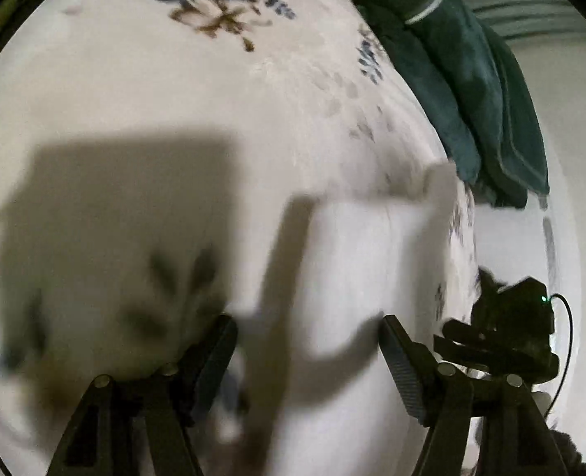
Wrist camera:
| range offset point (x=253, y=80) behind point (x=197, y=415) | 2.8 in |
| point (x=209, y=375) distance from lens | 3.0 in |
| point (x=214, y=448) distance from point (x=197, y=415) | 2.1 in |
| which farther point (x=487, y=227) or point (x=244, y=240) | Point (x=487, y=227) |
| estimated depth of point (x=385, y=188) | 8.9 in |
